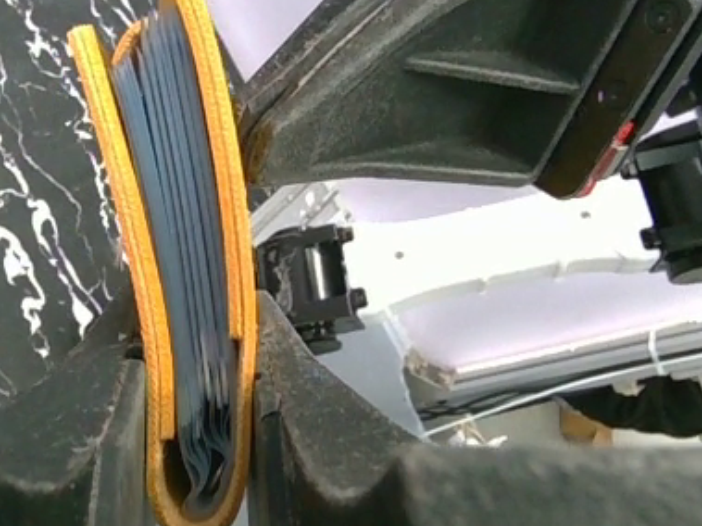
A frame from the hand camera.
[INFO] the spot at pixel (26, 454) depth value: 70 mm.
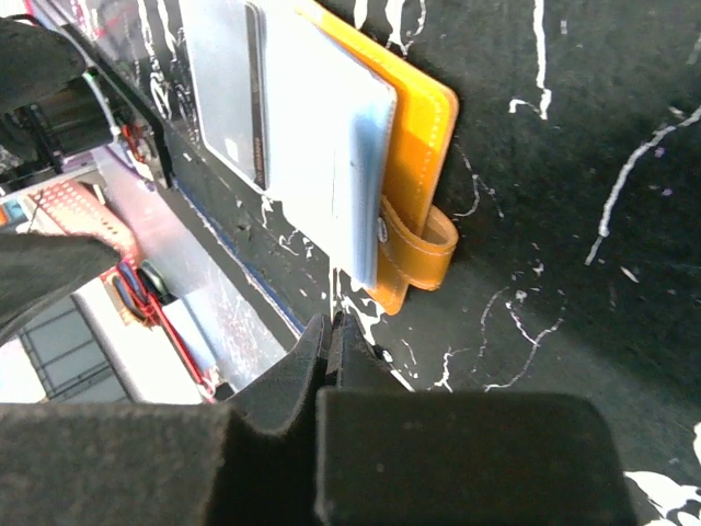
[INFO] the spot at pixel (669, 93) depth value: 89 mm.
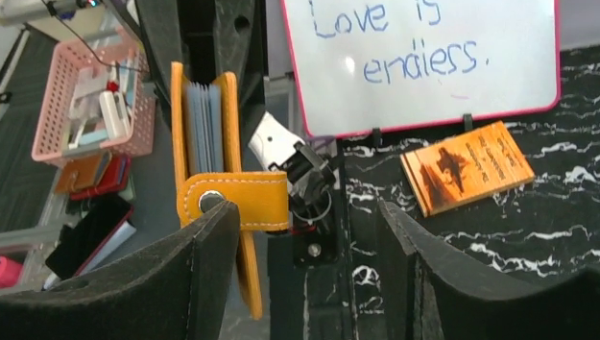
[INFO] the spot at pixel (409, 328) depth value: 85 mm.
